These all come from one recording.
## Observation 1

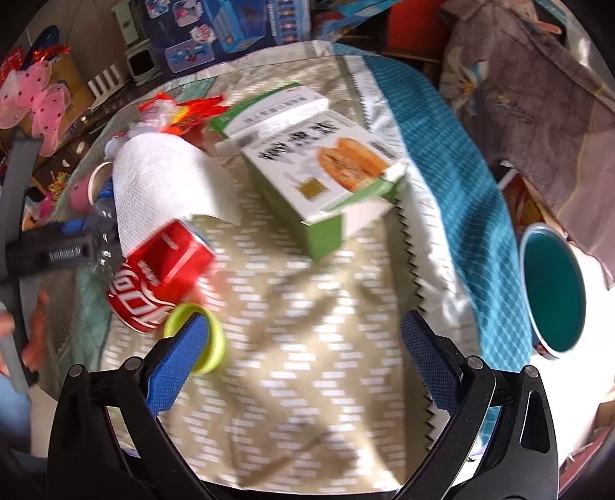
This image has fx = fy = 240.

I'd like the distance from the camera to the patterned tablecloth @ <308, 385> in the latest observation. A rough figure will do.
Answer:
About 0.14 metres from the camera.
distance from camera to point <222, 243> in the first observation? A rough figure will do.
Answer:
It's roughly 0.20 metres from the lens.
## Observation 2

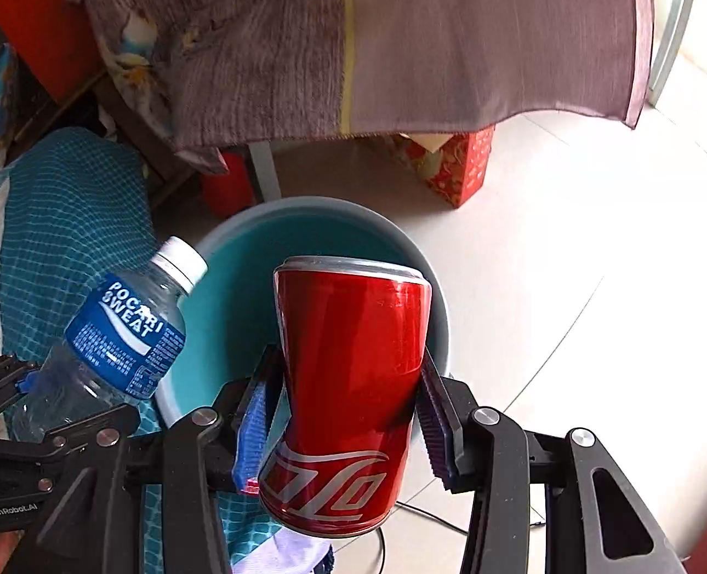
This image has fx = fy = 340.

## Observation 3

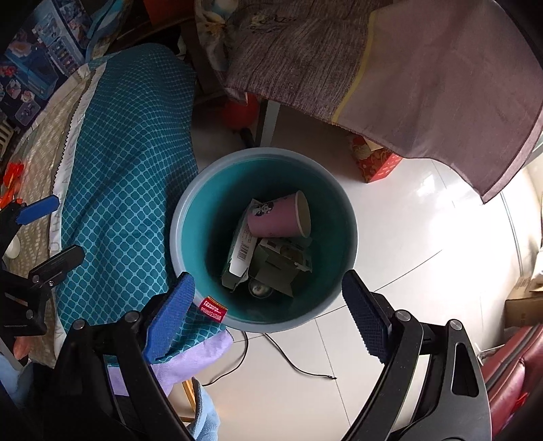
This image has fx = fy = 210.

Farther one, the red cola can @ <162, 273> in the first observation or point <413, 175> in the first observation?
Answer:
It would be point <413, 175> in the first observation.
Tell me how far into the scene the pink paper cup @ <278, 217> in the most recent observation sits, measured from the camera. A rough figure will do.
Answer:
Around 0.30 metres.
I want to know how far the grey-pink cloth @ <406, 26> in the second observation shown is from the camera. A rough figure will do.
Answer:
The grey-pink cloth @ <406, 26> in the second observation shown sits about 0.30 metres away.
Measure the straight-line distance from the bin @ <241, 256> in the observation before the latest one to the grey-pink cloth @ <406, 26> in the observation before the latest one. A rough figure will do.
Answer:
Roughly 0.31 metres.
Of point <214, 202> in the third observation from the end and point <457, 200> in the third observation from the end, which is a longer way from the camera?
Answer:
My answer is point <457, 200> in the third observation from the end.
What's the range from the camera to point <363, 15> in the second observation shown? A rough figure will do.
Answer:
Close to 0.30 metres.
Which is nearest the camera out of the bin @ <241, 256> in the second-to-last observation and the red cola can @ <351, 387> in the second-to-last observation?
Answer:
The red cola can is the nearer one.
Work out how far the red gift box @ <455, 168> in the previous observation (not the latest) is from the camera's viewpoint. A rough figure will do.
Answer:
Around 0.63 metres.
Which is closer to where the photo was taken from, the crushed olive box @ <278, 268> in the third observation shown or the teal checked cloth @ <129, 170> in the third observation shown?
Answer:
Pretty sure it's the teal checked cloth.
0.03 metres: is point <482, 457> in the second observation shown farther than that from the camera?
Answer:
Yes.
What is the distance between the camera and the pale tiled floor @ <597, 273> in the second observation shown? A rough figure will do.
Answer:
That's 0.62 metres.
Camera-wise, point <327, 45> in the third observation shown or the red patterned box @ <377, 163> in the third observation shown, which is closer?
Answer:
Point <327, 45> in the third observation shown is closest.
